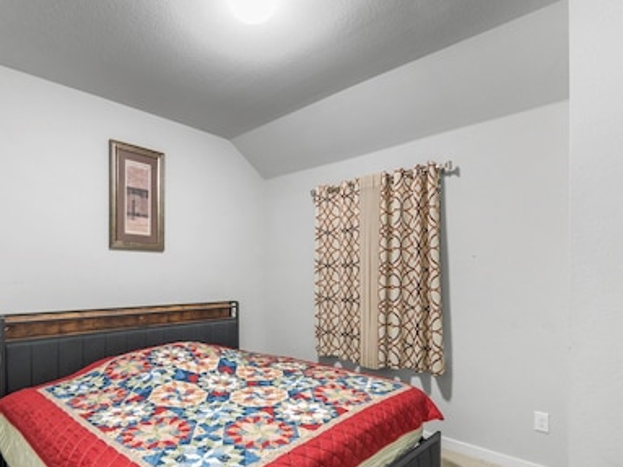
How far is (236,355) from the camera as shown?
2766 millimetres

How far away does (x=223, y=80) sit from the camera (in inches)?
111

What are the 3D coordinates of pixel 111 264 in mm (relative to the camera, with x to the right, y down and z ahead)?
(-1645, 273, 2962)

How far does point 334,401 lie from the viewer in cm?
197

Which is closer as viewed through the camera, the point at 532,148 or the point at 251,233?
the point at 532,148

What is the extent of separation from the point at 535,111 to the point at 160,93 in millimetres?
2655

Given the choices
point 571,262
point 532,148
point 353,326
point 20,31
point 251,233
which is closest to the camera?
point 571,262

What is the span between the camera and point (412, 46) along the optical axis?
8.35 ft

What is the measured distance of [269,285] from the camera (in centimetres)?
415

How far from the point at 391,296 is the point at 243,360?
131 centimetres

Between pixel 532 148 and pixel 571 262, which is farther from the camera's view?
pixel 532 148

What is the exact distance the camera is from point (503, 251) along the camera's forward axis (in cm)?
274

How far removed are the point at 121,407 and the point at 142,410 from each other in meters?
0.14

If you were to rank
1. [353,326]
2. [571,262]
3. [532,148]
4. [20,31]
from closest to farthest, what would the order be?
[571,262] → [20,31] → [532,148] → [353,326]

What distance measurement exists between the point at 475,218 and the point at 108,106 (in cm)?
298

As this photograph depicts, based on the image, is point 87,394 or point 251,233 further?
point 251,233

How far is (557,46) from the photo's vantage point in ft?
7.80

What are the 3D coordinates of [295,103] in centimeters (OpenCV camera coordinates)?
(-16, -103, 324)

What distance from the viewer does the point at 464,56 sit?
102 inches

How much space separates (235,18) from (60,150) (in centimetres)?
166

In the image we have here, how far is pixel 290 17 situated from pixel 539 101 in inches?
66.0

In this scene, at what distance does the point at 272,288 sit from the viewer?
13.5ft

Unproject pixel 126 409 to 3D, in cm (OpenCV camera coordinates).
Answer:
(-98, 93, 181)
